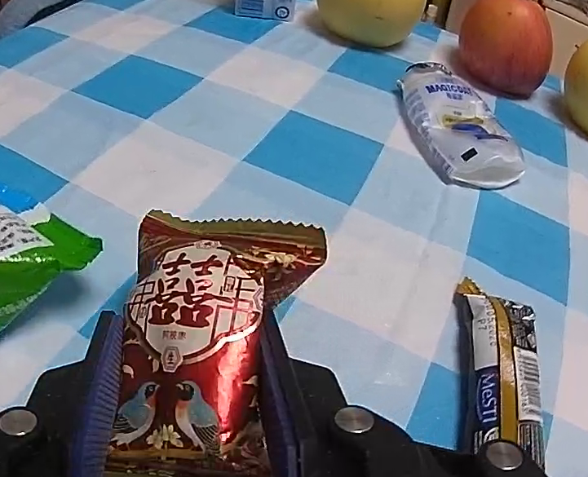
need distance the point at <191, 44> to the red snack wrapper seen at <198, 338>
25.8 cm or so.
How much distance lies between the white crumpled pouch seen at <459, 125> and the table seen at <190, 117>, point to point?
About 14.3 cm, straight-line.
For this image, determine the depth of the table seen at <190, 117>.
Looks like 25.0 cm.
Depth to the white crumpled pouch seen at <459, 125>, please.
Close to 25.6 cm.
